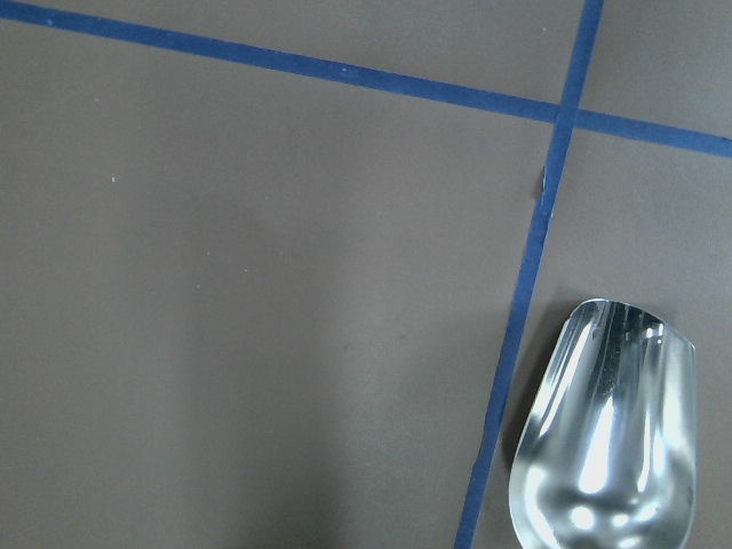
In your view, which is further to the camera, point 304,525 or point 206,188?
point 304,525

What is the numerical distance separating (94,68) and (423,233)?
203mm

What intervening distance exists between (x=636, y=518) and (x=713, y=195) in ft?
0.605

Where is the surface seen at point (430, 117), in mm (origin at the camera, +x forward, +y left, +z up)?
(288, -34, 85)

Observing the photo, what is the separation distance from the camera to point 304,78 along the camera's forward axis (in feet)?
0.942

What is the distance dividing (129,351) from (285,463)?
113 mm

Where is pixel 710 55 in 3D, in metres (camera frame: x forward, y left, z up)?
(0.279, -0.182, 0.115)

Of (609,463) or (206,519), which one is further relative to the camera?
(206,519)

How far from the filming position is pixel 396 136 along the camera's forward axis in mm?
290

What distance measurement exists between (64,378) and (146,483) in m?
0.080

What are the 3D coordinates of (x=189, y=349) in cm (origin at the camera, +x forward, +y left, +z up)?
(30.9, 10.4, -4.5)

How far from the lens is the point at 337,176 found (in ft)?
0.963

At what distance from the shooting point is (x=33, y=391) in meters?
0.314

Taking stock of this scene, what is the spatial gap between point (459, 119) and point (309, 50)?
0.089 meters

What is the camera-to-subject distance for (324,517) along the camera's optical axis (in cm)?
32.0

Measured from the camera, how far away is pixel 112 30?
0.940 ft

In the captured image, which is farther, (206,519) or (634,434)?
(206,519)

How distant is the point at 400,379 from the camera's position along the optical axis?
308mm

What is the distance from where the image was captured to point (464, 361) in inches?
12.01

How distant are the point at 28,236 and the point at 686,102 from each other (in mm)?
373

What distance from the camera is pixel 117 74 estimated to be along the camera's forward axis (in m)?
0.290
